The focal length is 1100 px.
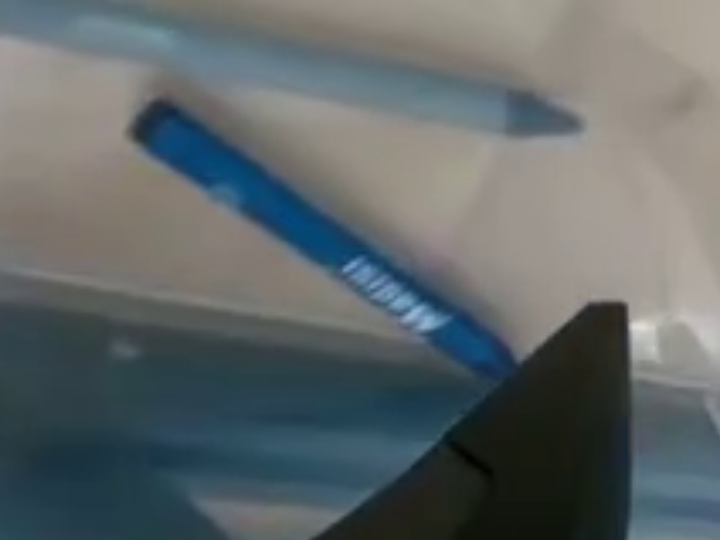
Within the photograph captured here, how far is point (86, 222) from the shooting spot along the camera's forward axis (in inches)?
7.42

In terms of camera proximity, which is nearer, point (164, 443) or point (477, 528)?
point (477, 528)

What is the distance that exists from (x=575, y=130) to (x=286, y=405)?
70 millimetres

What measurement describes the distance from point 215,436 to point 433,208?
0.05m

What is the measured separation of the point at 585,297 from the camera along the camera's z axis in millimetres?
214

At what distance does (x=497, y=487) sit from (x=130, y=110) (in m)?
0.12

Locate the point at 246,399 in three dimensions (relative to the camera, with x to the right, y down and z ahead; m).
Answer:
(-0.018, 0.022, 0.203)

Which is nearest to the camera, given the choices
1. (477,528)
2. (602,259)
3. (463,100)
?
(477,528)

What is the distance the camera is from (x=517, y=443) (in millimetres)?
75

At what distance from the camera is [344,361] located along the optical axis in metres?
0.21

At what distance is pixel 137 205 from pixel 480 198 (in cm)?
5.6

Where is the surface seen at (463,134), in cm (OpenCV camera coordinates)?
(1.8, -2.3, 18.7)

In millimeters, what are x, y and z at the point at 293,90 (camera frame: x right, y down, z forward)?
(-10, -28, 177)

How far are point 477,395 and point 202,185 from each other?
0.229ft

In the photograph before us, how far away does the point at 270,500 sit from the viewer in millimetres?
198

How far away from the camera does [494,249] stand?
0.667 feet

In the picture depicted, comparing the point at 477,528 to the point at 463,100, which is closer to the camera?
the point at 477,528

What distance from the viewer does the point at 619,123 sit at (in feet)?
0.62

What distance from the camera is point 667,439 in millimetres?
229

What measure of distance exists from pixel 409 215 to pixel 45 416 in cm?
6.6

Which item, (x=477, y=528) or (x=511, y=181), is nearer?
(x=477, y=528)

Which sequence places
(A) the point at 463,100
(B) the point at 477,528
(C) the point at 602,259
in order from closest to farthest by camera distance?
(B) the point at 477,528 < (A) the point at 463,100 < (C) the point at 602,259

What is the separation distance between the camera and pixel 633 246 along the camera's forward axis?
207mm
